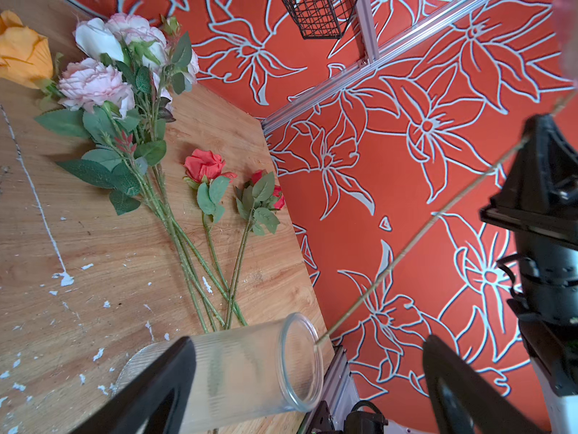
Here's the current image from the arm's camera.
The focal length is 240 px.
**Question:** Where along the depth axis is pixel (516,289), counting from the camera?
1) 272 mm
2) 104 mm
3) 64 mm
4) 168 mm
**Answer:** 1

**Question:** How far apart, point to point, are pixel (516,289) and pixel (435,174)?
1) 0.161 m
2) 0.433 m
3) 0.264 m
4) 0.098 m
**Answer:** 2

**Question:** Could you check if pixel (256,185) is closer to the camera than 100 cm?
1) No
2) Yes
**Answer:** 2

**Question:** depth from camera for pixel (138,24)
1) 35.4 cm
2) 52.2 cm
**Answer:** 1

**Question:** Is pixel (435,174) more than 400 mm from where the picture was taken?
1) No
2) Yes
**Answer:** 2

